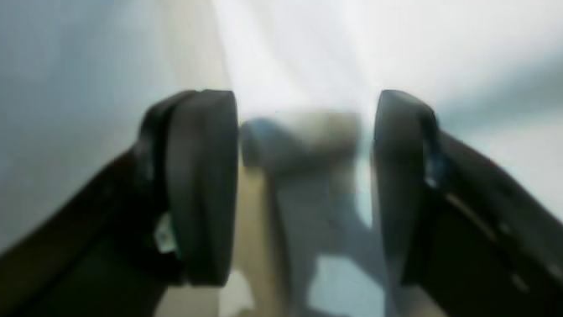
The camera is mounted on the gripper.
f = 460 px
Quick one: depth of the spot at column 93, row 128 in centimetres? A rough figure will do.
Approximately 17 cm.
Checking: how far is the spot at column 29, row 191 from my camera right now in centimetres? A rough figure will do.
It's 17 cm away.
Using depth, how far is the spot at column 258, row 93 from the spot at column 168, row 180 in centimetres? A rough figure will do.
They're about 7 cm apart.
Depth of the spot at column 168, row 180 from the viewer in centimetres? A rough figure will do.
Its depth is about 8 cm.
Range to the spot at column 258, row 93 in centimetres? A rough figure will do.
About 15 cm from the camera.
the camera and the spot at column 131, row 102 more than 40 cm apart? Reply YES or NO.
NO
